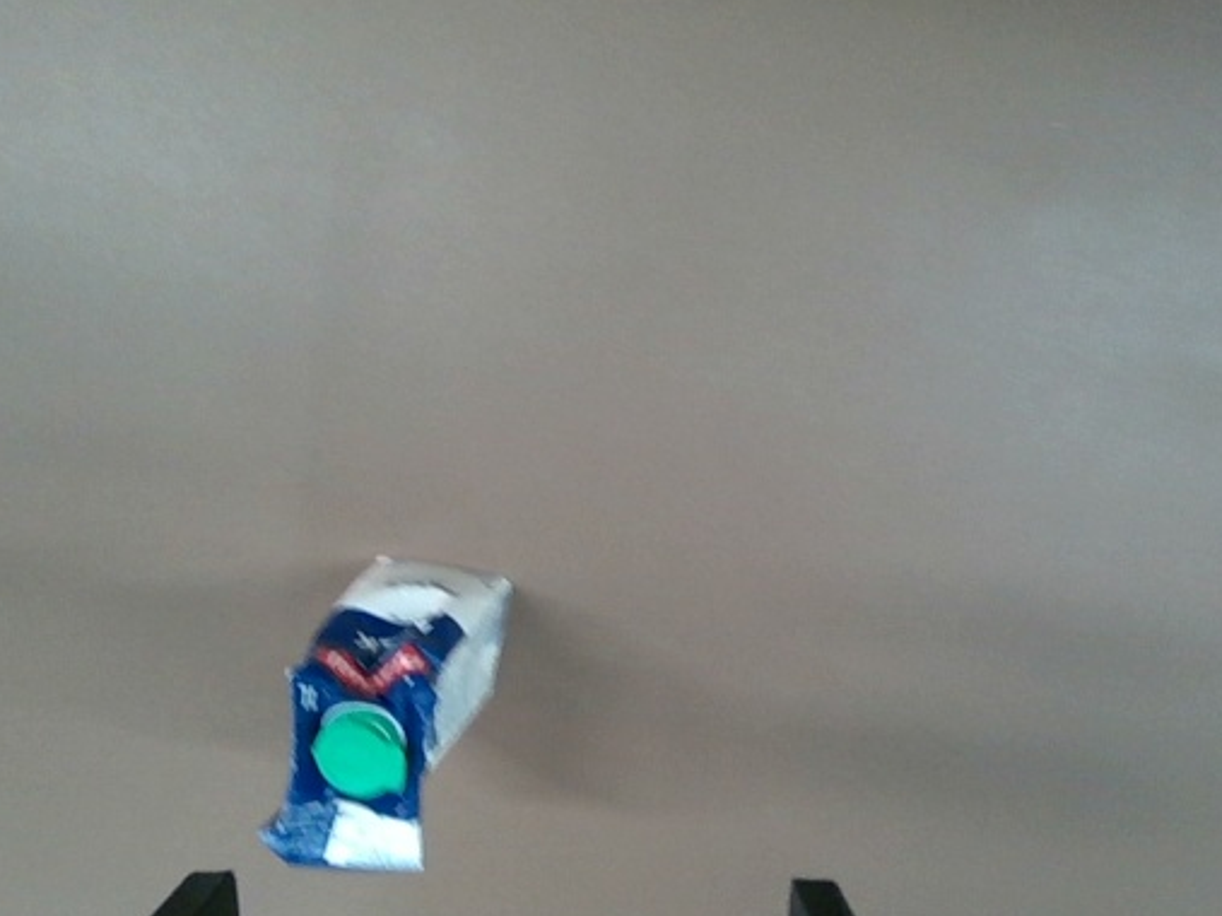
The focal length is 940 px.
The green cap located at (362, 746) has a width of 3.5 cm.
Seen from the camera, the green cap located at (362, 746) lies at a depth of 34.4 cm.
